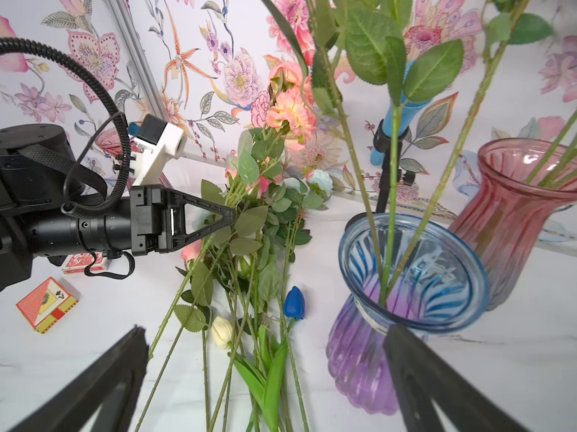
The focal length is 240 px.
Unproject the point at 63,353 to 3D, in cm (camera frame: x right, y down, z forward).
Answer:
(-37.2, 21.3, 37.1)

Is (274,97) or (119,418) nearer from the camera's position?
(119,418)

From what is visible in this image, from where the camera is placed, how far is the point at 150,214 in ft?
0.743

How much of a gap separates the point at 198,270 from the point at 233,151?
1.393ft

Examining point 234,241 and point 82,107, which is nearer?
point 234,241

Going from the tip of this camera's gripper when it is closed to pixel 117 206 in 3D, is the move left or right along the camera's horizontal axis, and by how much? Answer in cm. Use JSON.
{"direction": "left", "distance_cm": 17.0}

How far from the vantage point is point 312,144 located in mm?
583

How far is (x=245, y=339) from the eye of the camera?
370mm

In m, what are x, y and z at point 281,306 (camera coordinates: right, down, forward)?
(-0.013, 0.134, 0.392)

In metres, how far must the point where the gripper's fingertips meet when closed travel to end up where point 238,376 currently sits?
0.301

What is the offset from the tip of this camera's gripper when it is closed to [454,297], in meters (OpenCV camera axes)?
(0.130, 0.008, 0.096)

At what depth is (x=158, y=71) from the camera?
0.663 m

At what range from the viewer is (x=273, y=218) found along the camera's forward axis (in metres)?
0.470

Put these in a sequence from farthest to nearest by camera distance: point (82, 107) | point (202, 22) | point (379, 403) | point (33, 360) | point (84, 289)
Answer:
point (82, 107) > point (202, 22) > point (84, 289) > point (33, 360) > point (379, 403)

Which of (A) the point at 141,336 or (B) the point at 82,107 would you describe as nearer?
(A) the point at 141,336

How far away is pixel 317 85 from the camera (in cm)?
18.0

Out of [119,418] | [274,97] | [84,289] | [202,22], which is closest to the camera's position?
[119,418]

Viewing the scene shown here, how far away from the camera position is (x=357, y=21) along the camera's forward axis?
19.0 centimetres

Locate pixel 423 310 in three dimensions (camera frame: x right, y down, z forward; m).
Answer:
(0.112, 0.074, 0.220)

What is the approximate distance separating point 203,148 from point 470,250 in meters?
0.757

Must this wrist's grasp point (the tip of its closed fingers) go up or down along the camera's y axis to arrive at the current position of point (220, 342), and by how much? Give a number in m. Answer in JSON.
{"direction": "down", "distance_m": 0.125}

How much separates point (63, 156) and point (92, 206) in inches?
1.91

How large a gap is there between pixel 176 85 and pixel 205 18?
21.7 centimetres

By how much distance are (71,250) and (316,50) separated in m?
0.284

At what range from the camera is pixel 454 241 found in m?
0.207

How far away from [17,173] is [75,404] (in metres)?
0.216

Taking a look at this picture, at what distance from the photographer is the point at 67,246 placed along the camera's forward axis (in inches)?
8.70
